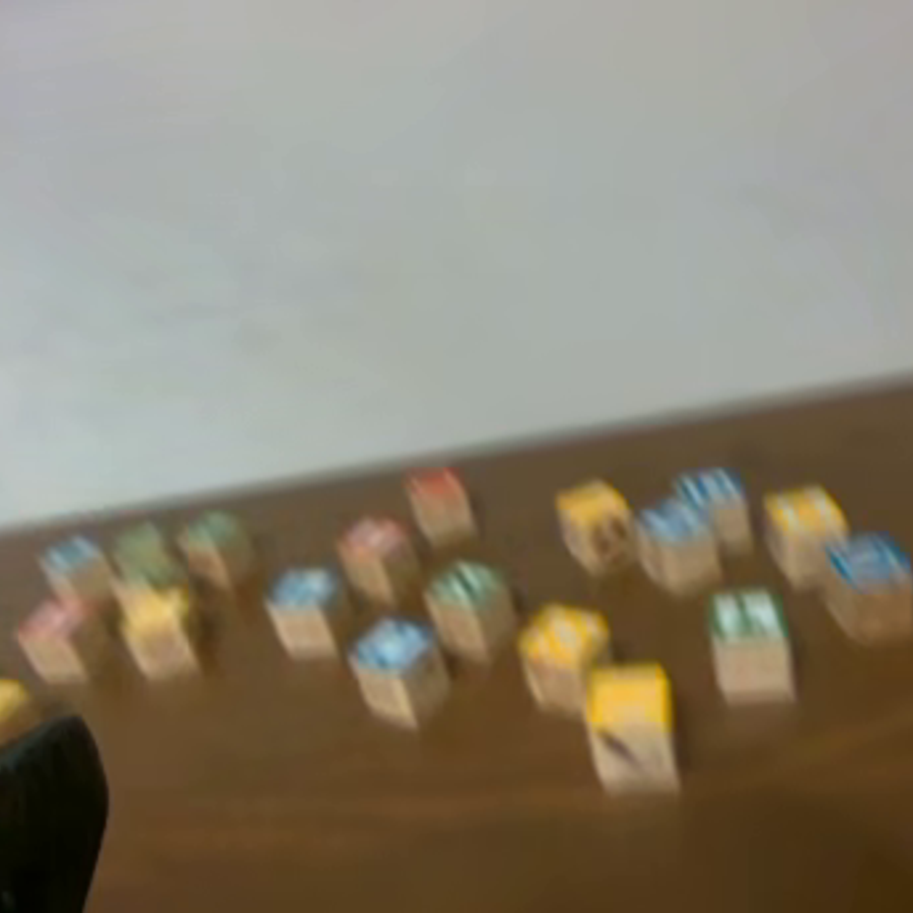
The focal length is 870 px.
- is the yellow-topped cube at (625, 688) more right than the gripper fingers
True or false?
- True
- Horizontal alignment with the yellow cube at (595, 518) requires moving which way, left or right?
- Right
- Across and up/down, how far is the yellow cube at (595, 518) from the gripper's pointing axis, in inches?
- 1.5in right; 5.6in down
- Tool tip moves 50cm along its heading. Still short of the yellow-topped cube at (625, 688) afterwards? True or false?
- False
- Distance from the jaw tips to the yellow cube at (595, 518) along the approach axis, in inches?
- 13.3in
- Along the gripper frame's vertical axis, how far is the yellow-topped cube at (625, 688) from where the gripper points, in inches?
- 5.7in down
